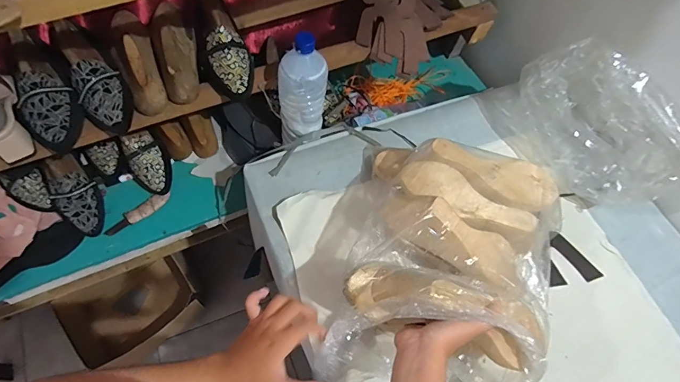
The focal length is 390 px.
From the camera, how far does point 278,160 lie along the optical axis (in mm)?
706

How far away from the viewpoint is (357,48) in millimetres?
772

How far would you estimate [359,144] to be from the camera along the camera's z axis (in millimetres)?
746

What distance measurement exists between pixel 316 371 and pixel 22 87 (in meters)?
0.62

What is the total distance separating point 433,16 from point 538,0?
0.800 ft

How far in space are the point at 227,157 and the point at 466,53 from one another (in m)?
0.68

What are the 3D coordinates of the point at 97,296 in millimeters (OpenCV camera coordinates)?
(-823, 356, 1229)

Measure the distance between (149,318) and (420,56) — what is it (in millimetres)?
1156

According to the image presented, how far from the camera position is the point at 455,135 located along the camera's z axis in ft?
2.51

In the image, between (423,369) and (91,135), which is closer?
(423,369)

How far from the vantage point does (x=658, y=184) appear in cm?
65.4

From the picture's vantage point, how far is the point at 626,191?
0.68 meters

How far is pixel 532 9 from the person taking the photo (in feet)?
2.91

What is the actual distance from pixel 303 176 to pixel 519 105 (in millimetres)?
409

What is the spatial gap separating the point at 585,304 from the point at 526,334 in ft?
0.90

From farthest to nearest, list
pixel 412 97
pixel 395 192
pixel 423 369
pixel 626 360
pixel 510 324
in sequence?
pixel 412 97
pixel 626 360
pixel 395 192
pixel 510 324
pixel 423 369

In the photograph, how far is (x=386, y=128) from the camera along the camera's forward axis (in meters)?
0.77

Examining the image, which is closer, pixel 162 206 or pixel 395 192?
pixel 395 192

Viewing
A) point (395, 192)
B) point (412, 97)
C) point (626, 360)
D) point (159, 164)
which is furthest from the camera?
point (412, 97)

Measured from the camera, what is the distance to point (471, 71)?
107.4 cm

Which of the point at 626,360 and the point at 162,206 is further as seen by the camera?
the point at 162,206

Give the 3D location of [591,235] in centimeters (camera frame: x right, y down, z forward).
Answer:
(43.9, 8.1, 71.5)

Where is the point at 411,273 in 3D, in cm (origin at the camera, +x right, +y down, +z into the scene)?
(8.5, 10.2, 47.4)
